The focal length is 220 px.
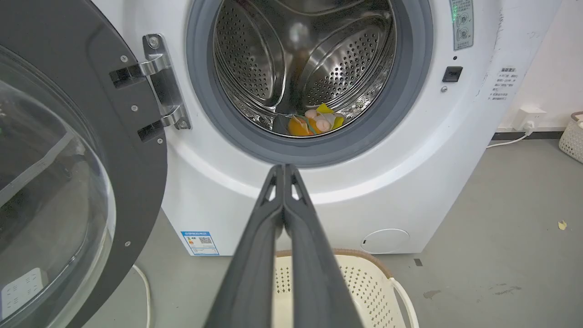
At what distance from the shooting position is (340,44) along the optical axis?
0.643 m

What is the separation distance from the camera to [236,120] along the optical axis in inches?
16.42

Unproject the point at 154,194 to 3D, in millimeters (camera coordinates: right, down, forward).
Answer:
(-216, 35, 349)

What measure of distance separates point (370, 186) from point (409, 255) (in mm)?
322

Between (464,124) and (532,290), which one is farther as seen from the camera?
(532,290)

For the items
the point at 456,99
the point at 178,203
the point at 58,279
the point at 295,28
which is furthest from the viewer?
the point at 295,28

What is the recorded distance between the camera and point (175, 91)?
347 millimetres

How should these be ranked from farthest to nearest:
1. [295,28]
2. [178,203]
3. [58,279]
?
[295,28]
[178,203]
[58,279]

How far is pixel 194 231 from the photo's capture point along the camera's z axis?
0.544 metres

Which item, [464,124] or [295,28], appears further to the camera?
[295,28]

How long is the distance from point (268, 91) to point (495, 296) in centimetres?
83.5

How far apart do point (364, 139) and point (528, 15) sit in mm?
259

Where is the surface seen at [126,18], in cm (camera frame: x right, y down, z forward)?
(-21.5, -20.2, 28.1)

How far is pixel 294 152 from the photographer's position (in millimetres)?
435

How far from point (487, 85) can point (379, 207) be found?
0.273 metres

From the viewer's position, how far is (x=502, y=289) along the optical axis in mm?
539

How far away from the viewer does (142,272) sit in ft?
1.997

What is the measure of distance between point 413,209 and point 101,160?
54.9 cm

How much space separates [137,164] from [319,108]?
0.466 metres

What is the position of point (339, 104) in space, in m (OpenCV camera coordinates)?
(0.152, -0.217, 0.707)

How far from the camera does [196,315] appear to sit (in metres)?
0.525

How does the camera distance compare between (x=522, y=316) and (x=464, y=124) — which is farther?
(x=522, y=316)

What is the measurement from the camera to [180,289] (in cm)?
57.2
